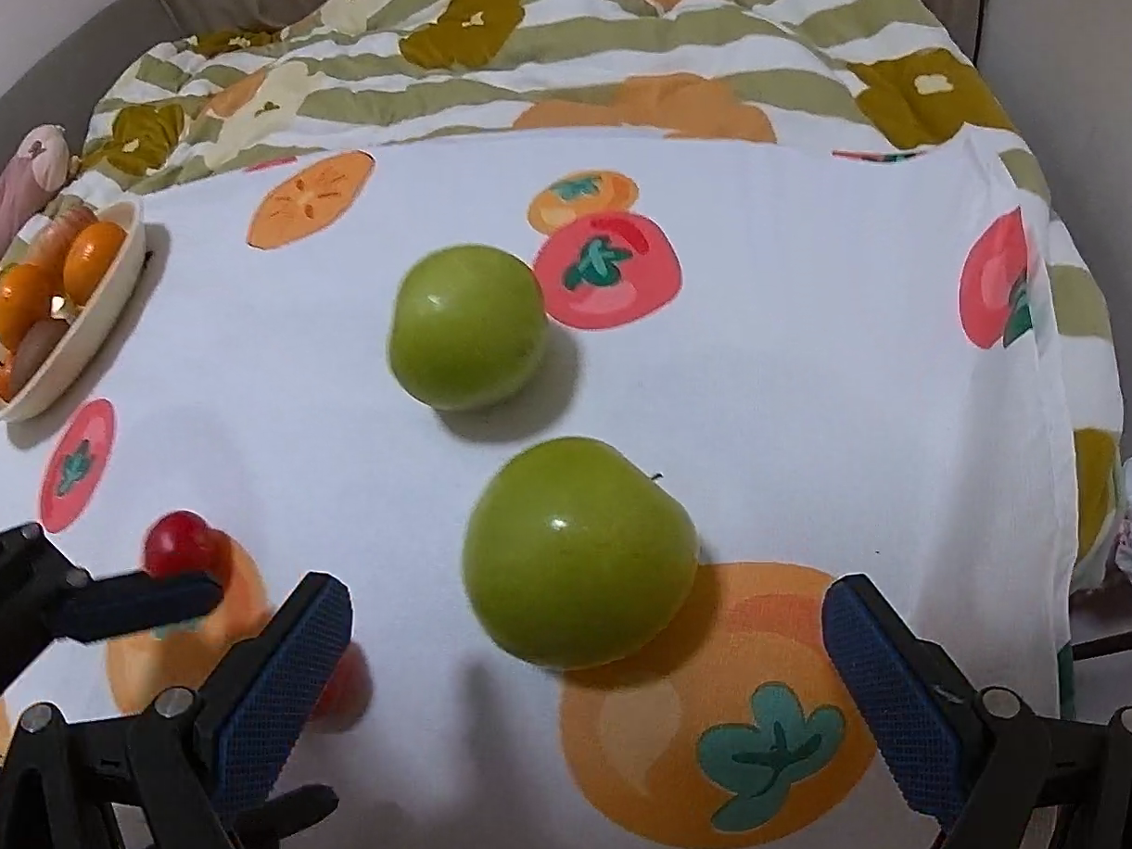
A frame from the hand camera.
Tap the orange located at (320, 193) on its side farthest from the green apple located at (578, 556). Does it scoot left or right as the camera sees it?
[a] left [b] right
b

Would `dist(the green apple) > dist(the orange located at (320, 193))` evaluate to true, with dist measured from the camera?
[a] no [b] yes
a

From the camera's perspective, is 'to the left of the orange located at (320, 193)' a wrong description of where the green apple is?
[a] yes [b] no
a

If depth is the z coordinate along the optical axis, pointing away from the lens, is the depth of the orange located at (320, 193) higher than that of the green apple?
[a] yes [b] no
a

